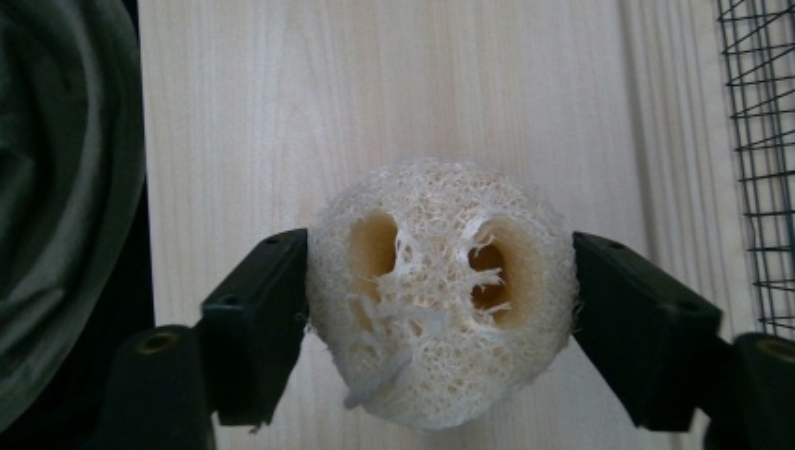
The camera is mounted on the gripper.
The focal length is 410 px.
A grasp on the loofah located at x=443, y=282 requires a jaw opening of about 0.058 meters.
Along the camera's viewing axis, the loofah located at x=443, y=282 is 0.082 meters out.
